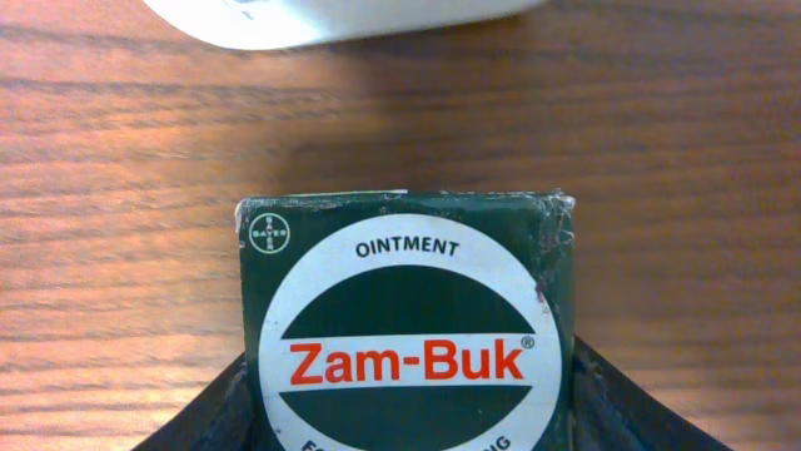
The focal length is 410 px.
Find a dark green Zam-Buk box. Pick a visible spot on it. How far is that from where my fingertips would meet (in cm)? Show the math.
Where the fingertips would meet: at (396, 373), depth ≈ 9.5 cm
Dark green Zam-Buk box: at (407, 287), depth ≈ 7.1 cm
Forward = object depth − fingertip depth = 7.1 − 9.5 = -2.4 cm
Right of the fingertips ≈ 0.2 cm
Down from the fingertips ≈ -2.4 cm
Straight-line distance = √(forward² + right² + down²) = √((-2.4)² + 0.2² + (-2.4)²) = 3.4 cm
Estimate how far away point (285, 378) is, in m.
0.071
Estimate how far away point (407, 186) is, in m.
0.101
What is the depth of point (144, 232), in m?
0.101
